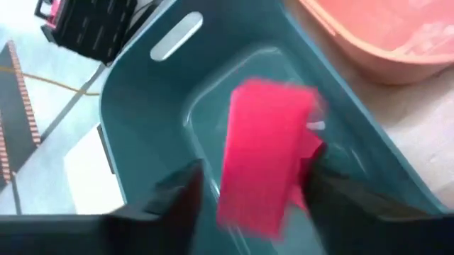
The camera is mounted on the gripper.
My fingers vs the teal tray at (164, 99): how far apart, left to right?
left: 3 inches
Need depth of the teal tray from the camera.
~8 inches
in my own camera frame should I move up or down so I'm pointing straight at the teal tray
up
